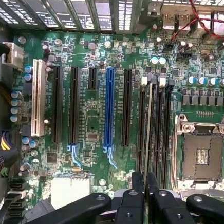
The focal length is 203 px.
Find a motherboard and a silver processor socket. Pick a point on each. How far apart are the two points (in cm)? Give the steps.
Motherboard: pixel (91, 134), depth ≈ 23.9 cm
Silver processor socket: pixel (203, 149), depth ≈ 24.6 cm
Offset across the image ≈ 13.7 cm
Depth offset = 24.6 - 23.9 = 0.7 cm
Distance = √(offset across the image² + depth offset²) = √(13.7² + 0.7²) = 13.7 cm
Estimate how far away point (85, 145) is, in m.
0.24
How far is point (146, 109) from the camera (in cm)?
23.9
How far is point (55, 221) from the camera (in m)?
0.08
